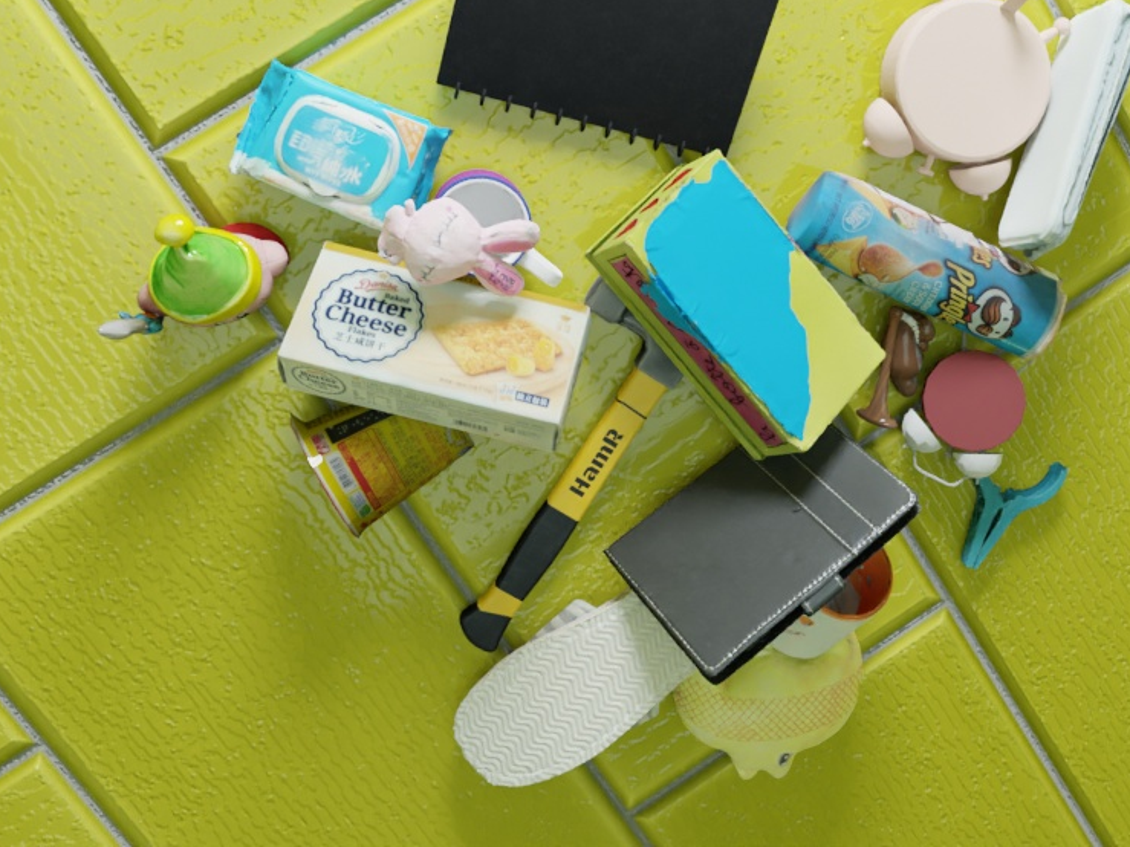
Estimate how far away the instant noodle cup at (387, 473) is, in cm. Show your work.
Edges: (349, 530), (471, 437)
Actual span ≈ 11.8 cm
Apparent span = √((471 - 349)² + (530 - 437)²) = 153 px
Focal length ≈ 1400 px
Distance = focal length · actual span / apparent span = 1400 · 11.8 / 153 = 108.0 cm
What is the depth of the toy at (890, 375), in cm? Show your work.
Edges: (917, 313), (880, 428)
Actual span ≈ 10.0 cm
Apparent span = √((917 - 880)² + (428 - 313)²) = 121 px
Distance = focal length · actual span / apparent span = 1400 · 10.0 / 121 = 115.7 cm
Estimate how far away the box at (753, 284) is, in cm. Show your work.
Edges: (644, 196), (833, 423)
Actual span ≈ 23.0 cm
Apparent span = √((833 - 644)² + (423 - 196)²) = 295 px
Distance = focal length · actual span / apparent span = 1400 · 23.0 / 295 = 109.2 cm
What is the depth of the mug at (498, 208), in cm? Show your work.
Edges: (456, 173), (563, 276)
Actual span ≈ 11.3 cm
Apparent span = √((563 - 456)² + (276 - 173)²) = 149 px
Distance = focal length · actual span / apparent span = 1400 · 11.3 / 149 = 106.2 cm
